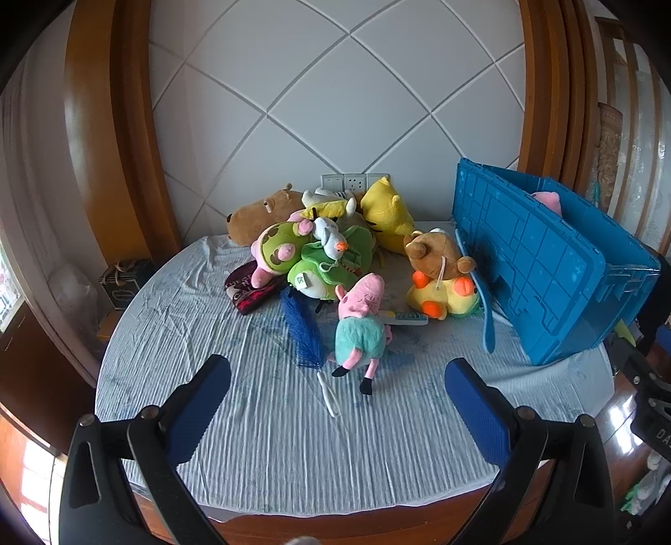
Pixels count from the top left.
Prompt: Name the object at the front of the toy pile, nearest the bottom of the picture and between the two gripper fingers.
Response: It is a pink pig plush toy wearing a teal outfit.

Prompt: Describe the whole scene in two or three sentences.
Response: A pile of colorful stuffed toys sits on a rounded table covered with a pale, wrinkled cloth, next to a blue crate. Behind it is a white wall with a diagonal grid pattern, framed by curved wooden trim. Dark gripper fingers with blue pads reach in from the bottom of the view.

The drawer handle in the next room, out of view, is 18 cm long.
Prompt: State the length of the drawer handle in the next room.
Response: The drawer handle is 18 cm long.

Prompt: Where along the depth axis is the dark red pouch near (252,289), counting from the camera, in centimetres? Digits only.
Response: 62.5

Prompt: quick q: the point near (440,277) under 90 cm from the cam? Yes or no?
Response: Yes.

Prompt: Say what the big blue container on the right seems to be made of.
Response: Hard plastic

